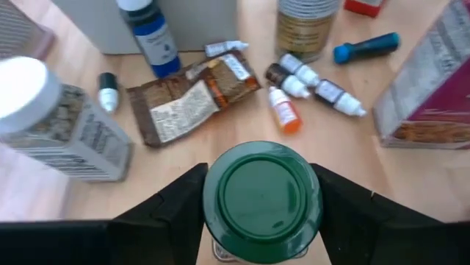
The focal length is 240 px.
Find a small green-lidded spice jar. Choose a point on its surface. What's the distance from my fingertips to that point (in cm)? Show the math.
Where the fingertips would meet: at (259, 176), depth ~ 11.0 cm
Small green-lidded spice jar: at (263, 208), depth ~ 7.8 cm
Ahead = object depth - fingertip depth = 7.8 - 11.0 = -3.2 cm
Right of the fingertips ~ -0.1 cm
Down from the fingertips ~ 0.5 cm
Distance = sqrt(ahead**2 + right**2 + down**2) = sqrt((-3.2)**2 + (-0.1)**2 + 0.5**2) = 3.2 cm
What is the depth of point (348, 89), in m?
0.237
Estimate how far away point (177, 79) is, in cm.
25.3
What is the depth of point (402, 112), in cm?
17.3
